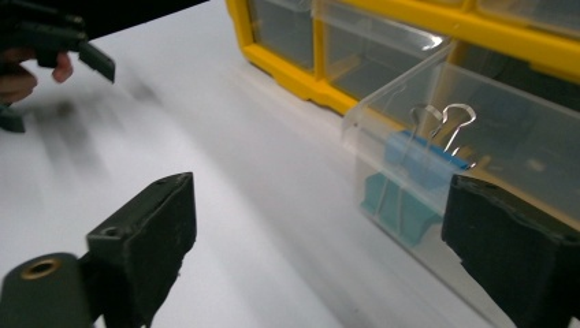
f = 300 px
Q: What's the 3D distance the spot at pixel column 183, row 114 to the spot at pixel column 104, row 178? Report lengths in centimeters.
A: I get 10 cm.
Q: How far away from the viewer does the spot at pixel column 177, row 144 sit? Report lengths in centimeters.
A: It's 29 cm away.
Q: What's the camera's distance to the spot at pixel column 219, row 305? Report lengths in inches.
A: Close to 7 in.
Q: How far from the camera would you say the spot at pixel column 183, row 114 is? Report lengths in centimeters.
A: It's about 32 cm away.
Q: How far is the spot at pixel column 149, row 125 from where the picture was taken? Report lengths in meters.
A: It's about 0.32 m away.
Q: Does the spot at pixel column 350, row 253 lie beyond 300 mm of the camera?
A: nope
